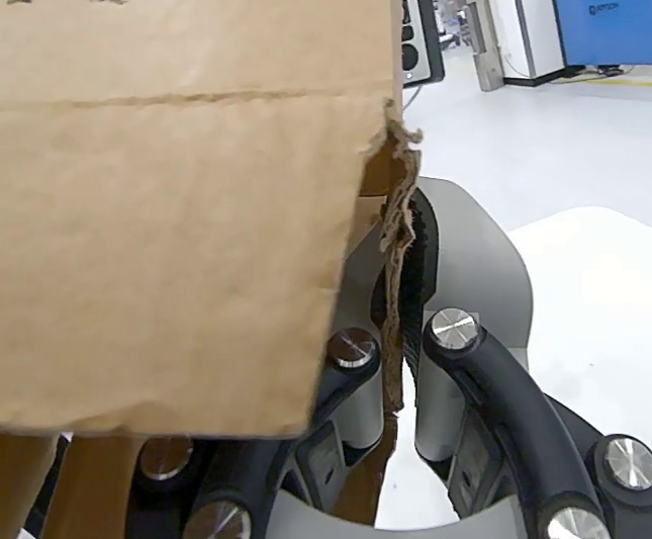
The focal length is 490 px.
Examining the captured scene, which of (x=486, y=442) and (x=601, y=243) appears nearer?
(x=486, y=442)

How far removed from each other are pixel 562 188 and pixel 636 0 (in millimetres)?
1952

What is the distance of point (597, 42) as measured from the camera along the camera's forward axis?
340.2cm

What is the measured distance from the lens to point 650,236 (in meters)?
0.51

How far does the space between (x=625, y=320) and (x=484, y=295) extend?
411 millimetres

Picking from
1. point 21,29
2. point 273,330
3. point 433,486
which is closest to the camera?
point 273,330

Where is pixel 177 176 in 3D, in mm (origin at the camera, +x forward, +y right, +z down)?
(70, -20, -12)

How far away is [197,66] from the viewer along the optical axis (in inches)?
3.31

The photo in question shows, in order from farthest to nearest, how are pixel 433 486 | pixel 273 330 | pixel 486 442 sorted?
pixel 433 486
pixel 486 442
pixel 273 330

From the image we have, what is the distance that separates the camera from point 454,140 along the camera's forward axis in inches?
136.74

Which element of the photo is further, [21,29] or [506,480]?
[21,29]

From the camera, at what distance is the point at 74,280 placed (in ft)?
0.21

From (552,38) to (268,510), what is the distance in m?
4.47

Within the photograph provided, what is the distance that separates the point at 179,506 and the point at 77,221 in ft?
0.13

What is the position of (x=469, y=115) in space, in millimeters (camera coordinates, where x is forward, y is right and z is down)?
(4003, 1173, -1271)

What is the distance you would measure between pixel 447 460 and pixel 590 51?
14.223ft

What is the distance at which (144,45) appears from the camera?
0.09m

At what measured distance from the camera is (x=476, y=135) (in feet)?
11.27

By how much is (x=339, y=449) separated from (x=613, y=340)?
40.2 centimetres

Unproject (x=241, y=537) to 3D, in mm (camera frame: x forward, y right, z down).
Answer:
(65, -10, 32)

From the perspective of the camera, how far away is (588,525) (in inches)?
2.32

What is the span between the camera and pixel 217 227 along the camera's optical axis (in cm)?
6.5

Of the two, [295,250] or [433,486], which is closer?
[295,250]
